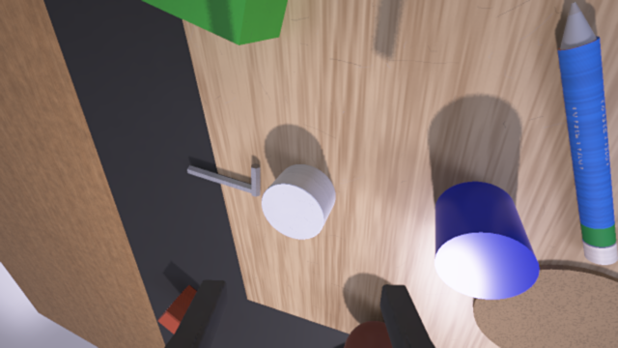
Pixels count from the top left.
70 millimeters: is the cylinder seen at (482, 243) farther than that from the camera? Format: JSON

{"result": true}

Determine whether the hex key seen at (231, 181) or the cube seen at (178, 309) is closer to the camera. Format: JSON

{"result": "hex key"}

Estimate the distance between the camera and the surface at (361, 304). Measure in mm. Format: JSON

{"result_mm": 255}

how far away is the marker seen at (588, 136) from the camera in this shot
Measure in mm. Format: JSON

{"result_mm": 125}

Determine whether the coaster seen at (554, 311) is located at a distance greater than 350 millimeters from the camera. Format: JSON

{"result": false}

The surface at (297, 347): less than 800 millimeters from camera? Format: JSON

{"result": true}

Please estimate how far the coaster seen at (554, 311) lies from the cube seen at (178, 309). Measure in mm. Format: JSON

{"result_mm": 357}

